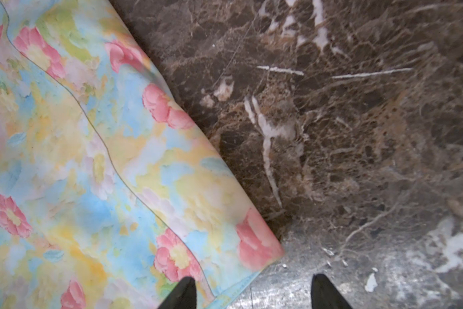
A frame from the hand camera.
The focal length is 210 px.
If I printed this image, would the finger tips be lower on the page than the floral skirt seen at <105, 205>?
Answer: Yes.
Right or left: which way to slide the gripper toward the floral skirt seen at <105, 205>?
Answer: That's left.
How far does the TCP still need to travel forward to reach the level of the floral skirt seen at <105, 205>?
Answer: Around 7.8 cm to go.
